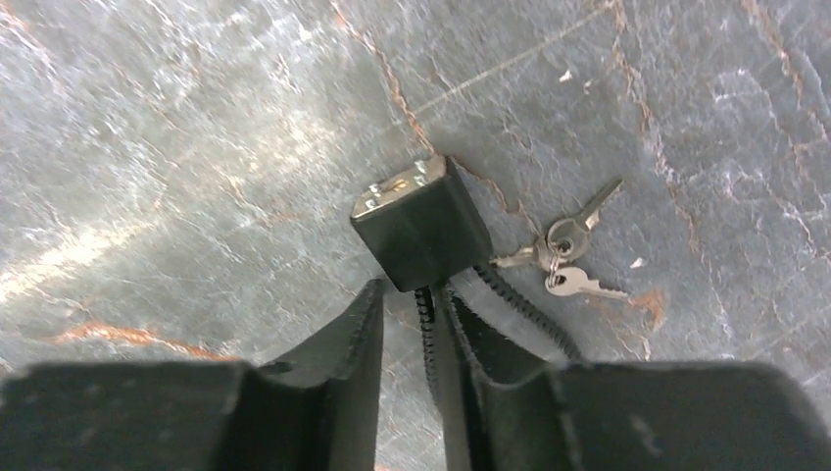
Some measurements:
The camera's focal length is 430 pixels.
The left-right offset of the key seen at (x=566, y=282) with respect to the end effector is 5.6 centimeters to the right.
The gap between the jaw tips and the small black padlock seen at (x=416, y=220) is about 3.8 centimeters.
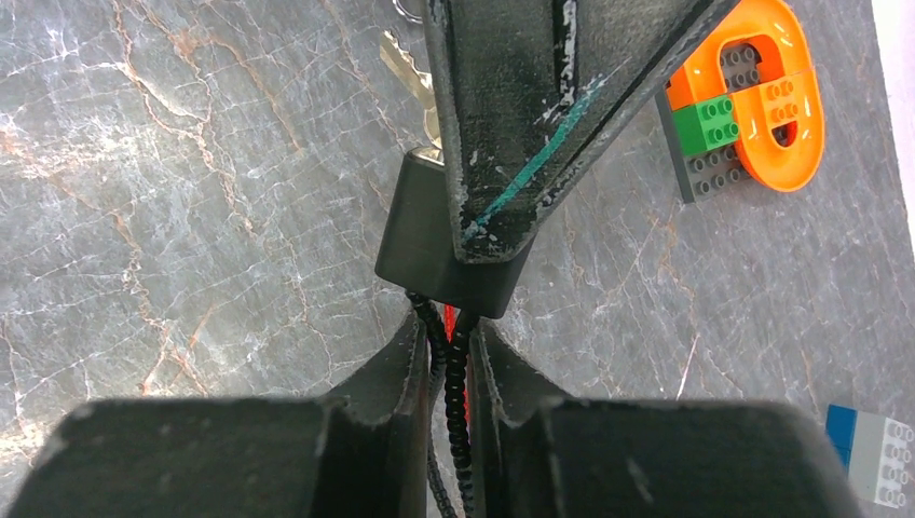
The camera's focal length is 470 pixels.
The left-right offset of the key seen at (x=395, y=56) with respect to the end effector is 2.9 centimeters to the left.
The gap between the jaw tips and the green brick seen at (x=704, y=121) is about 24.4 centimeters.
